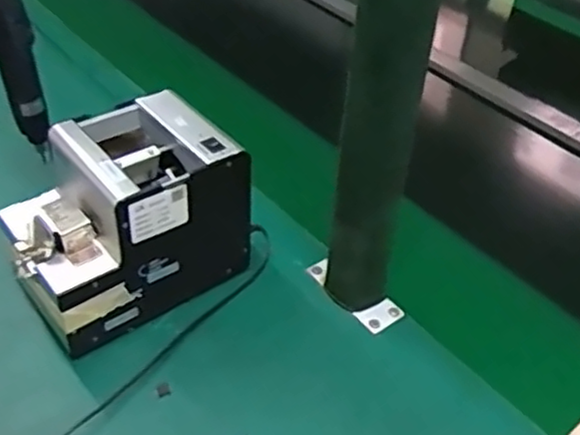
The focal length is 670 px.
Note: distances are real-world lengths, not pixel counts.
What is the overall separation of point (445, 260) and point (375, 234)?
0.405ft

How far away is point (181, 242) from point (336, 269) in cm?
14.3

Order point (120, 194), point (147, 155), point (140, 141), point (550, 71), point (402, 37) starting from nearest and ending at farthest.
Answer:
point (402, 37)
point (120, 194)
point (147, 155)
point (140, 141)
point (550, 71)

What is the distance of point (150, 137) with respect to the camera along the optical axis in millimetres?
632

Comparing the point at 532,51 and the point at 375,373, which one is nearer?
the point at 375,373

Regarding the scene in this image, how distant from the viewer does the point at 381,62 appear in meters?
0.478

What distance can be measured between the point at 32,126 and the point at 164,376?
0.295 m

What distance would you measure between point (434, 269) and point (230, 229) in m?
0.205

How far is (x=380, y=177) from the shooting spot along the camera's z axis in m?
0.534

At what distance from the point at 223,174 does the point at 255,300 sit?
137mm

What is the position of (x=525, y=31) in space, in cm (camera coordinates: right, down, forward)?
(53.3, -42.1, 147.7)

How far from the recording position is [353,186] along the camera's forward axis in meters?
0.542

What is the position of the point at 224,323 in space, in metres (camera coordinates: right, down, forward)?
(-0.059, 0.095, 0.610)

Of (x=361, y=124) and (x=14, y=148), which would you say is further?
(x=14, y=148)

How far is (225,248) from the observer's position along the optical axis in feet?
2.044

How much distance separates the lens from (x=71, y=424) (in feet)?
1.726

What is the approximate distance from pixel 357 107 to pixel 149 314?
0.261 meters

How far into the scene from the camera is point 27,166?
723mm

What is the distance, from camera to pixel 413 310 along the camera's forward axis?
0.634 meters

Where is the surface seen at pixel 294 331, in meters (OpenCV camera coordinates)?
(0.005, 0.103, 0.613)

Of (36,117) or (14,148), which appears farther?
(14,148)

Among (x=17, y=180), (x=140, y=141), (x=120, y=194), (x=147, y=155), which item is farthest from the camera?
(x=17, y=180)

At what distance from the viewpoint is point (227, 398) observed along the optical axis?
0.552 meters
